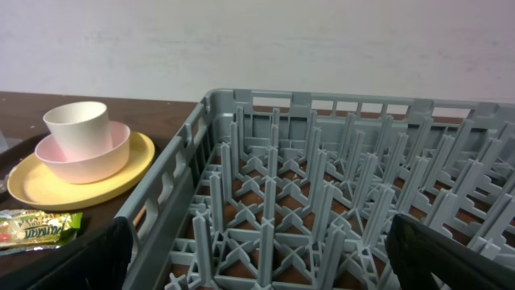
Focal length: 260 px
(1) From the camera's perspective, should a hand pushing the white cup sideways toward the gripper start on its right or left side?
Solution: left
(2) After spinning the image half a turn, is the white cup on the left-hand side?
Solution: no
